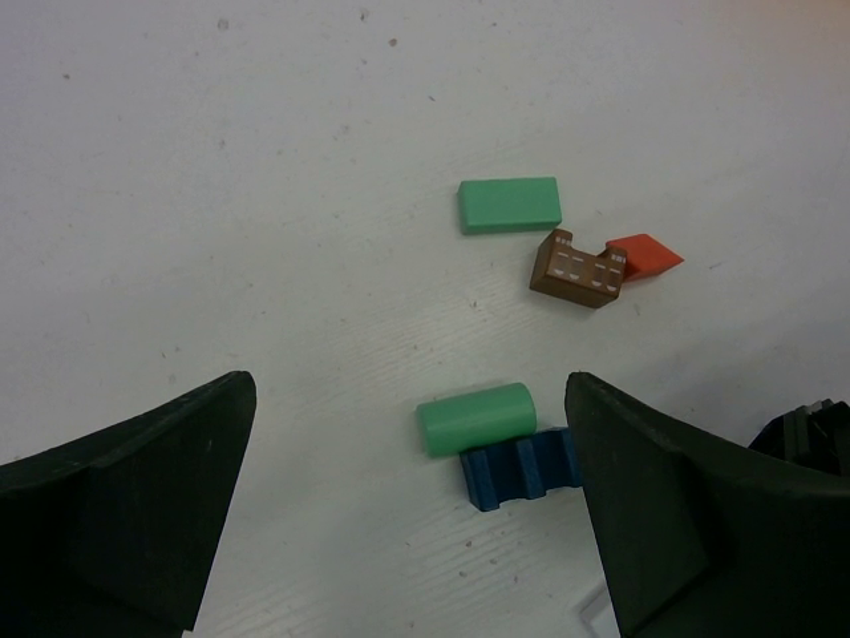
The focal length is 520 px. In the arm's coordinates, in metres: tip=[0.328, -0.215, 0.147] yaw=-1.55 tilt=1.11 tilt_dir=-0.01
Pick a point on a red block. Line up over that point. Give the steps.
Red block: pixel (651, 258)
Going straight down, the gripper lands at: (396, 436)
Offset right in the picture ~ 0.148 m
Offset up in the picture ~ 0.102 m
Picture right, in the arm's axes = (cos(yaw), sin(yaw)) = (cos(-1.55), sin(-1.55)) = (0.021, -1.000)
Picture up, in the arm's axes = (-sin(yaw), cos(yaw)) = (1.000, 0.021)
Move = offset right * picture right + offset up * picture up = 0.148 * (0.021, -1.000) + 0.102 * (1.000, 0.021) = (0.105, -0.146) m
Target = tip + move = (0.328, -0.215) + (0.105, -0.146) = (0.433, -0.361) m
Length of the move = sqrt(0.105**2 + (-0.146)**2) = 0.180 m
Lined up already (within 0.02 m)? 0.180 >= 0.02, so no
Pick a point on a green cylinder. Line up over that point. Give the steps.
Green cylinder: pixel (494, 415)
Going straight down, the gripper lands at: (396, 436)
Offset right in the picture ~ 0.050 m
Offset up in the picture ~ 0.010 m
Picture right, in the arm's axes = (cos(yaw), sin(yaw)) = (cos(-1.55), sin(-1.55)) = (0.021, -1.000)
Picture up, in the arm's axes = (-sin(yaw), cos(yaw)) = (1.000, 0.021)
Move = offset right * picture right + offset up * picture up = 0.050 * (0.021, -1.000) + 0.010 * (1.000, 0.021) = (0.011, -0.050) m
Target = tip + move = (0.328, -0.215) + (0.011, -0.050) = (0.339, -0.265) m
Length of the move = sqrt(0.011**2 + (-0.050)**2) = 0.051 m
Lined up already (within 0.02 m)? 0.051 >= 0.02, so no
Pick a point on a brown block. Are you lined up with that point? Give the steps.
Brown block: pixel (567, 273)
Going straight down, the gripper lands at: (396, 436)
Offset right in the picture ~ 0.093 m
Offset up in the picture ~ 0.088 m
Picture right, in the arm's axes = (cos(yaw), sin(yaw)) = (cos(-1.55), sin(-1.55)) = (0.021, -1.000)
Picture up, in the arm's axes = (-sin(yaw), cos(yaw)) = (1.000, 0.021)
Move = offset right * picture right + offset up * picture up = 0.093 * (0.021, -1.000) + 0.088 * (1.000, 0.021) = (0.090, -0.091) m
Target = tip + move = (0.328, -0.215) + (0.090, -0.091) = (0.418, -0.306) m
Length of the move = sqrt(0.090**2 + (-0.091)**2) = 0.128 m
Lined up (within 0.02 m)? 0.128 >= 0.02, so no
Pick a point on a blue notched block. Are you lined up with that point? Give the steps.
Blue notched block: pixel (521, 468)
Going straight down, the gripper lands at: (396, 436)
Offset right in the picture ~ 0.064 m
Offset up in the picture ~ -0.016 m
Picture right, in the arm's axes = (cos(yaw), sin(yaw)) = (cos(-1.55), sin(-1.55)) = (0.021, -1.000)
Picture up, in the arm's axes = (-sin(yaw), cos(yaw)) = (1.000, 0.021)
Move = offset right * picture right + offset up * picture up = 0.064 * (0.021, -1.000) + (-0.016) * (1.000, 0.021) = (-0.015, -0.064) m
Target = tip + move = (0.328, -0.215) + (-0.015, -0.064) = (0.313, -0.279) m
Length of the move = sqrt((-0.015)**2 + (-0.064)**2) = 0.066 m
Lined up (within 0.02 m)? 0.066 >= 0.02, so no
